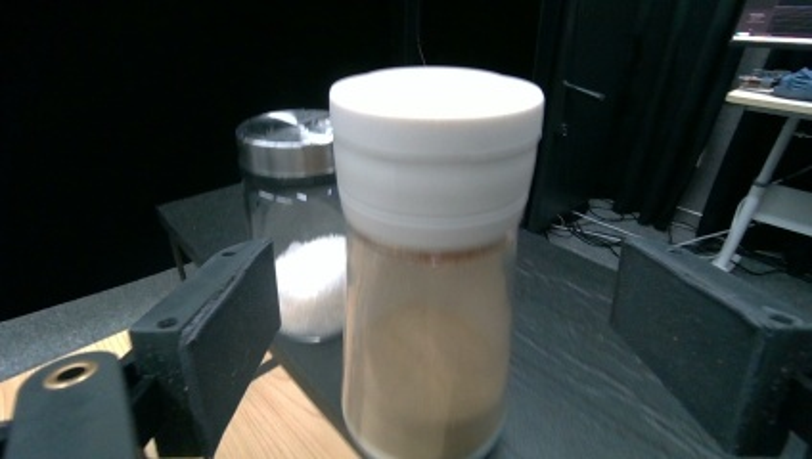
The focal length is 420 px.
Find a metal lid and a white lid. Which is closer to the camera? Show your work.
Metal lid: at (282, 138), depth ≈ 18.3 cm
White lid: at (437, 125), depth ≈ 9.6 cm
Depths: 9.6 < 18.3
Closer to the camera: white lid
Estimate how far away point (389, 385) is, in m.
0.132
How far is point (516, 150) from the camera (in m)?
0.104
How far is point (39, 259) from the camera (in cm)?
105.0
